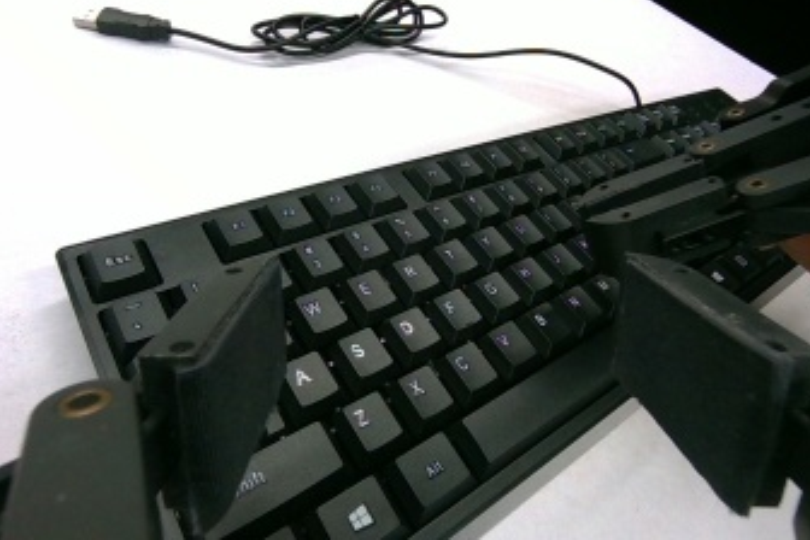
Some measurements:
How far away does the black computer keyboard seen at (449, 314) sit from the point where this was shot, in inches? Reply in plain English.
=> Roughly 6.8 inches from the viewpoint.
